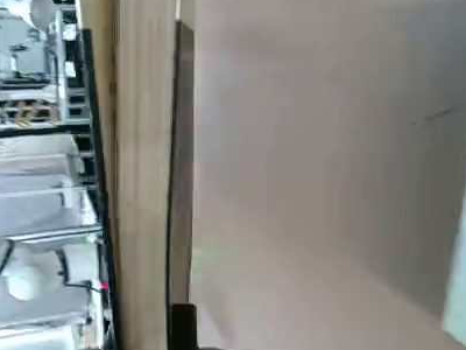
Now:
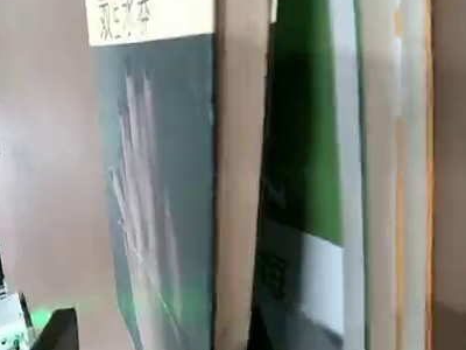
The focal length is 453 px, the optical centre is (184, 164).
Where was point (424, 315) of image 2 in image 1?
out of view
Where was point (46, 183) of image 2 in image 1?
[224, 134]
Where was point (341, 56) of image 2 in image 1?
out of view
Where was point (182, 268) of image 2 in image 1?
out of view
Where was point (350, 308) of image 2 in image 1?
out of view
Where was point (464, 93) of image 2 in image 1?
out of view
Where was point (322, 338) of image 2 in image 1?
out of view
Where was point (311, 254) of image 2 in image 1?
out of view
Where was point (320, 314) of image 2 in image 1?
out of view
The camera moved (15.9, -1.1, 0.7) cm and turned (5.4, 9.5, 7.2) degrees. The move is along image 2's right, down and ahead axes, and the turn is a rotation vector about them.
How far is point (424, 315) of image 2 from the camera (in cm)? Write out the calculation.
In image 1: out of view, so can't triangulate
Depth by eye ≈ 14.5 cm
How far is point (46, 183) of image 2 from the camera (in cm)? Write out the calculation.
In image 1: (224, 134)
Lens distortion: small
Without the rotation = (224, 134) rotated by (-5.4, -9.5, -7.2) degrees = (147, 177)
Shift in x = 147 - 46 = 101 px
Pixels from centre = 147 - 184 = -37 px
Depth = (focal length * move right - pixels from centre * move ahead) / shift = (453 * 15.9 - (-37) * 0.7) / 101 = (7202.7 - (-25.9)) / 101 = 7228.6 / 101 = 71.6 cm
